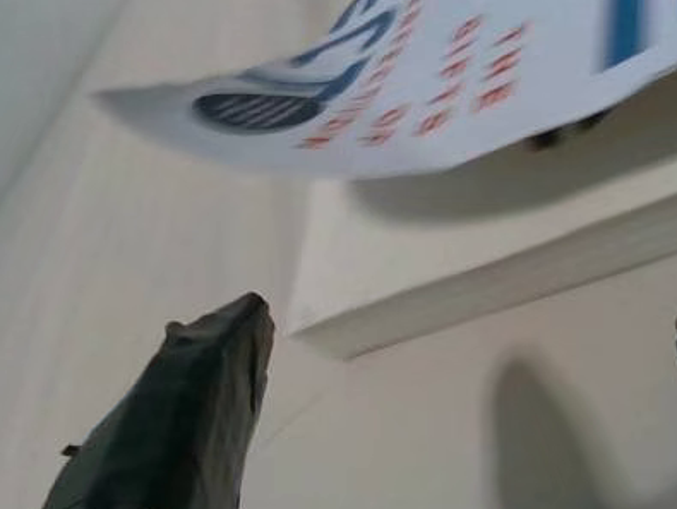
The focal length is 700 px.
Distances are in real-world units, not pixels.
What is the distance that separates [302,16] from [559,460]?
0.766 ft

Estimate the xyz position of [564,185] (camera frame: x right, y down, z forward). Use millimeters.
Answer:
(42, -13, 127)

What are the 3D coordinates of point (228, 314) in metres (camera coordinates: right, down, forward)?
(-0.015, 0.008, 0.096)

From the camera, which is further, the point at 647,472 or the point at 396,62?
the point at 396,62

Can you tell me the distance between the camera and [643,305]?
122 mm

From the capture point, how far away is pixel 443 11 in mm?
181

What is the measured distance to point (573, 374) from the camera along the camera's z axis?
0.128 metres

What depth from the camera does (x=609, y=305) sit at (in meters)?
0.127

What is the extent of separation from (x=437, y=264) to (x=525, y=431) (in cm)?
3.9

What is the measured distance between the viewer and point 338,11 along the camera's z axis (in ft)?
0.877

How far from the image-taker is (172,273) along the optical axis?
0.307 metres

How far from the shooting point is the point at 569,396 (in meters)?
0.127

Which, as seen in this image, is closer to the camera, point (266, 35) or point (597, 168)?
point (597, 168)

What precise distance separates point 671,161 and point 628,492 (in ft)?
0.179

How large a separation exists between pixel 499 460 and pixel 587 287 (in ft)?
0.123

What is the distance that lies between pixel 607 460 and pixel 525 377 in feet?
0.084

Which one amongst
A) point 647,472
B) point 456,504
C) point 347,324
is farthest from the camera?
point 347,324

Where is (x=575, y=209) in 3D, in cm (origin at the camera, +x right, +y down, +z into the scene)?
(4.3, -0.8, 12.3)

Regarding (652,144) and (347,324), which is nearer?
(652,144)

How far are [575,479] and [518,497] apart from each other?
0.013 m

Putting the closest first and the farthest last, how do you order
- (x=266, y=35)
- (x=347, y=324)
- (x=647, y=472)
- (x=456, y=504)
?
(x=647, y=472)
(x=456, y=504)
(x=347, y=324)
(x=266, y=35)

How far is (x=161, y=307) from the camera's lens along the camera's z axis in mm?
304

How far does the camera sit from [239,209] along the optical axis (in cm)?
27.6
